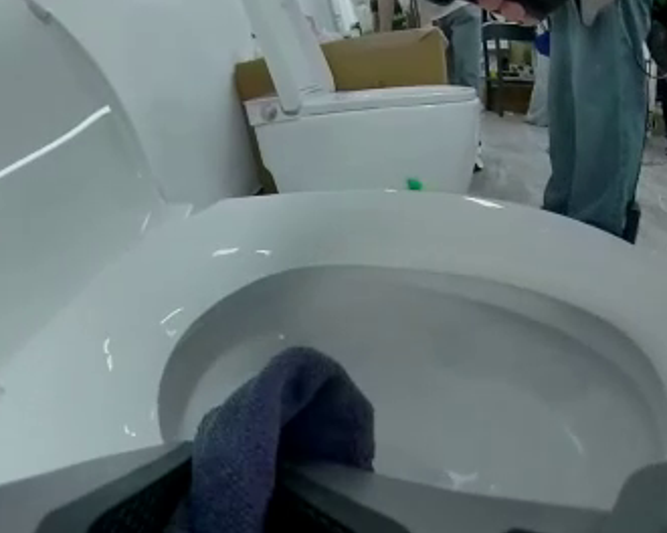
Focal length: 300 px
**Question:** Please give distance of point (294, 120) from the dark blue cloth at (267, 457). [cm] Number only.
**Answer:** 93.3

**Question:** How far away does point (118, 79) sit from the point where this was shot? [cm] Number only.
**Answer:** 58.1

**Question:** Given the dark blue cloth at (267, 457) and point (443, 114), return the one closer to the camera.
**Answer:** dark blue cloth at (267, 457)

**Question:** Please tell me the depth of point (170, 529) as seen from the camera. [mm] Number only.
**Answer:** 63

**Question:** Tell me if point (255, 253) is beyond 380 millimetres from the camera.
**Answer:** No.

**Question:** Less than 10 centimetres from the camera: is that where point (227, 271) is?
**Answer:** No.

